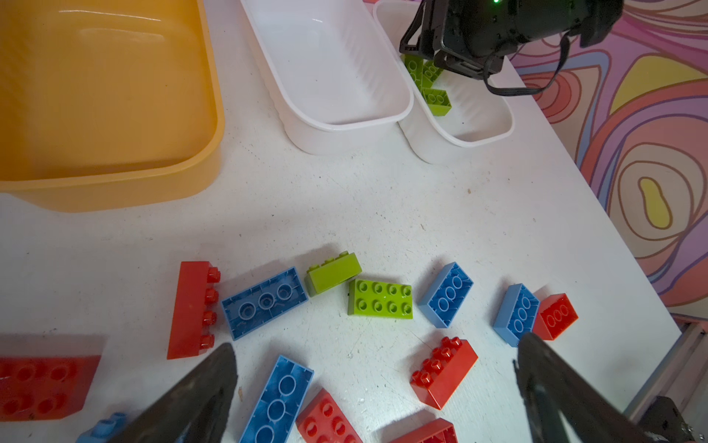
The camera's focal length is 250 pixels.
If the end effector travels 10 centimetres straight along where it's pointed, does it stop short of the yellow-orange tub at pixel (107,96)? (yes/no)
Yes

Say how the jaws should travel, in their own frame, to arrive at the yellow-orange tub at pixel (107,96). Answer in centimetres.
It's 24.3 centimetres to the left, 7.8 centimetres up and 21.0 centimetres forward in the gripper's frame.

